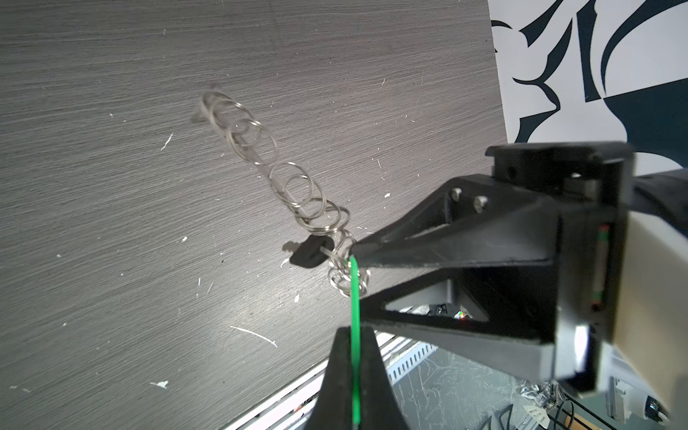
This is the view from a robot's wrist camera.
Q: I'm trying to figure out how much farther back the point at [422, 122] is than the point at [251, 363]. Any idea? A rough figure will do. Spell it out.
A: One hundred eighteen millimetres
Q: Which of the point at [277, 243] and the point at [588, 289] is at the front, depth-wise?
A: The point at [588, 289]
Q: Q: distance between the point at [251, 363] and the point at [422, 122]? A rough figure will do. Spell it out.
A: Four hundred eighty-nine millimetres
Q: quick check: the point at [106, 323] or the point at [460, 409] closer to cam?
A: The point at [106, 323]
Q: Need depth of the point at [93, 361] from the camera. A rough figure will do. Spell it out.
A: Two hundred eighty-two millimetres
